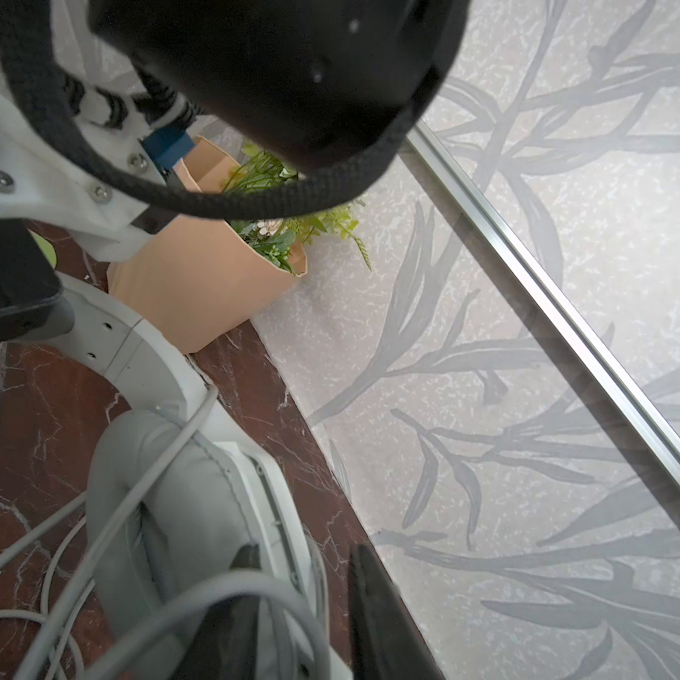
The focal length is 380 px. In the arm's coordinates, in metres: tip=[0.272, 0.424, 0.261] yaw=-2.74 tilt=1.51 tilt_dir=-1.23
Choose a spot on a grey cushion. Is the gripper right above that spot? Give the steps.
Grey cushion: at (177, 518)
Spot straight below the gripper: below the image
Gap right in the image ≈ -0.019 m
Gap up in the image ≈ 0.020 m
Image right, in the arm's axes = (cos(yaw), sin(yaw)) = (cos(-2.74), sin(-2.74)) = (-0.920, -0.391)
Image up, in the arm's axes = (-sin(yaw), cos(yaw)) = (0.391, -0.920)
Move = gap right × image right + gap up × image up = -0.019 × (-0.920, -0.391) + 0.020 × (0.391, -0.920) = (0.025, -0.011) m
New position = tip + move = (0.272, 0.424) + (0.025, -0.011) = (0.297, 0.413) m
Length of the move = √(0.025² + (-0.011)²) = 0.027 m
Lined up (within 0.02 m)? 0.027 ≥ 0.02, so no
